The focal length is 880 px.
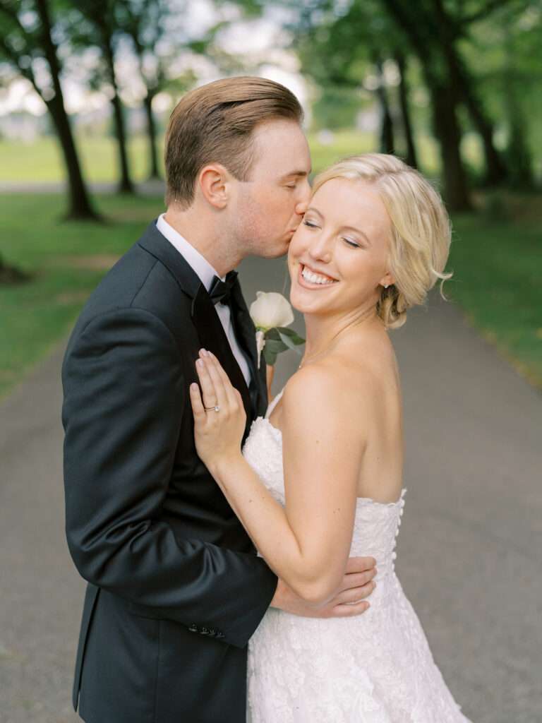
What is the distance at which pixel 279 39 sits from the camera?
35.4 meters

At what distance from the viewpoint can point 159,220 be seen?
249cm

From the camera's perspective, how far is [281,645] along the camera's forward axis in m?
2.70

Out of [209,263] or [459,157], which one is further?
[459,157]

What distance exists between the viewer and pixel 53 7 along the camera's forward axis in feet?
92.6

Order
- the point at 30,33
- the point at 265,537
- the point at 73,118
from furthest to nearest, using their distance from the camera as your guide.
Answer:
1. the point at 73,118
2. the point at 30,33
3. the point at 265,537

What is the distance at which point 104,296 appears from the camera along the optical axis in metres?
2.22

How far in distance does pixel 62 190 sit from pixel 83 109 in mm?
4012

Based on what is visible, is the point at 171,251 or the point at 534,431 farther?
the point at 534,431

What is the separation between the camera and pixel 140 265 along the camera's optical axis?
2316mm

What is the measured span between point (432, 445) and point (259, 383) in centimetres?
486

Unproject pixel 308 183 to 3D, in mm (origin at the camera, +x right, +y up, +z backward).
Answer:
(112, 540, -2656)

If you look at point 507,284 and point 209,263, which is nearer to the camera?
point 209,263

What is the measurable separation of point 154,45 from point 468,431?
35.5m

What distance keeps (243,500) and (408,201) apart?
94 cm

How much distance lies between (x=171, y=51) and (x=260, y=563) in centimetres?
4127

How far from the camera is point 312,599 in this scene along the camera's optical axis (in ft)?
7.57

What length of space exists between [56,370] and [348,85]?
31662 millimetres

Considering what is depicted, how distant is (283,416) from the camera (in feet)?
7.73

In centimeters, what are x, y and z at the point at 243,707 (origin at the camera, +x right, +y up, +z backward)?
(-8, -103, -259)

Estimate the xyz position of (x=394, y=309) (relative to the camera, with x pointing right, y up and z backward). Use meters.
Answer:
(0.38, 0.16, -2.68)

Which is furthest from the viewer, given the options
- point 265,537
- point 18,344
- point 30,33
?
point 30,33

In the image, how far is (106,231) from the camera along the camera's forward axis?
24641 mm
